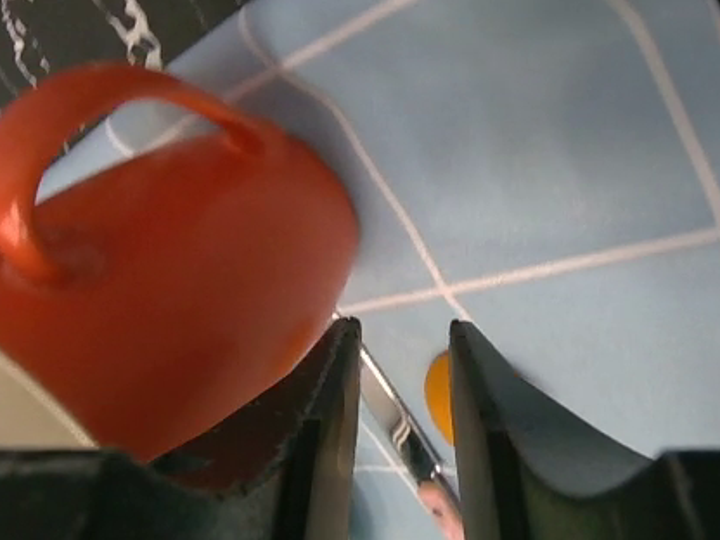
**Question:** Which is nearer to us in this shot, the point at (260, 419) or the point at (412, 530)?
**Answer:** the point at (260, 419)

**Question:** Find the depth of the point at (122, 109).
**Answer:** 22.8 cm

**Question:** Could you estimate how far the point at (175, 99) is from the camera?
**Answer:** 14.3 cm

**Question:** For this image, determine the depth of the point at (63, 56).
**Answer:** 23.8 cm

**Question:** How far from the camera would you say the point at (127, 447) is?
**Answer:** 13.4 cm

**Question:** Give me the depth of the point at (102, 52).
**Answer:** 22.5 cm

